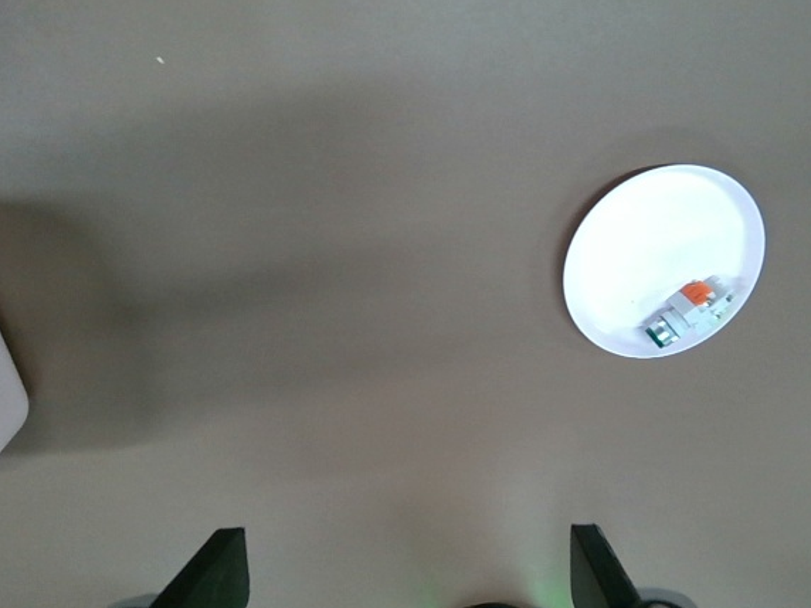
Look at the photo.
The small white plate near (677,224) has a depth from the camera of 19.4 inches.
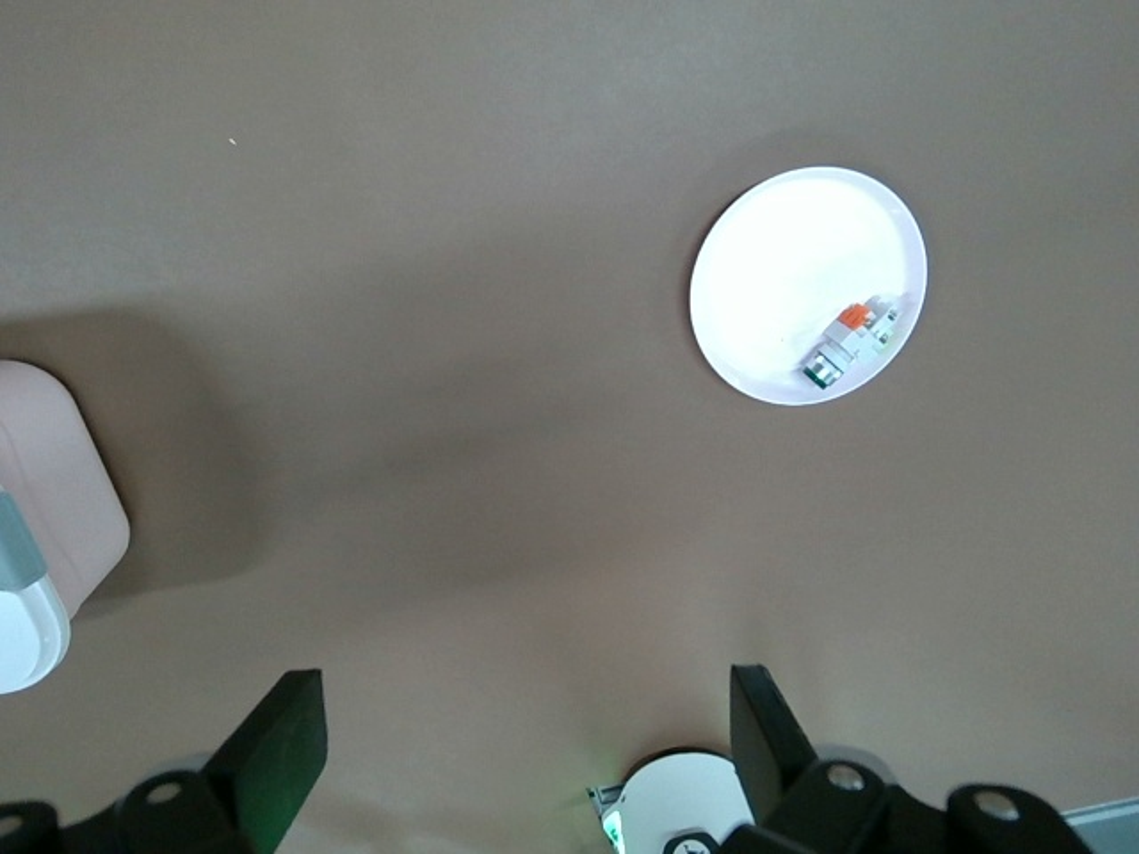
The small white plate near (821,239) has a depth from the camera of 21.0 inches.
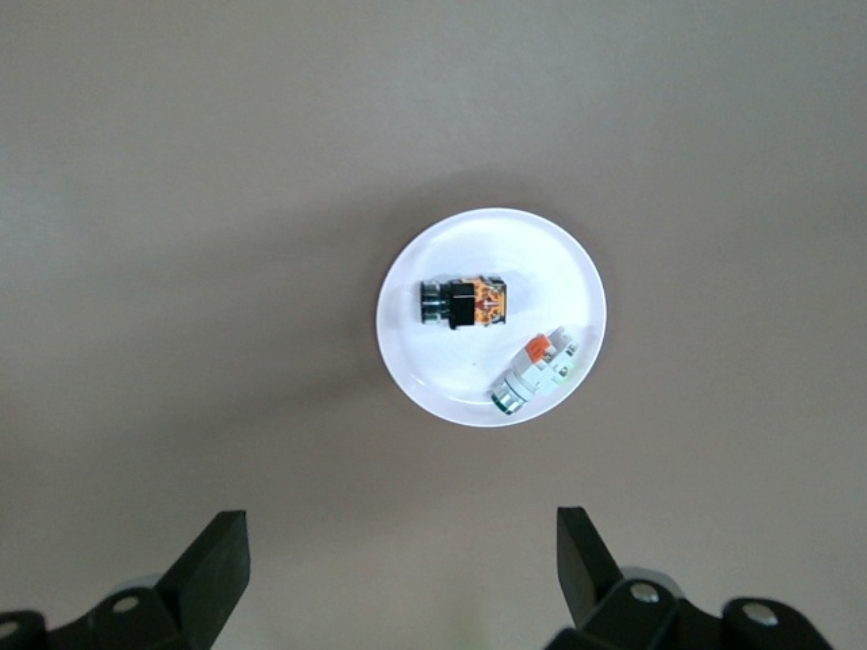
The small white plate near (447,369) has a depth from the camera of 17.7 inches.
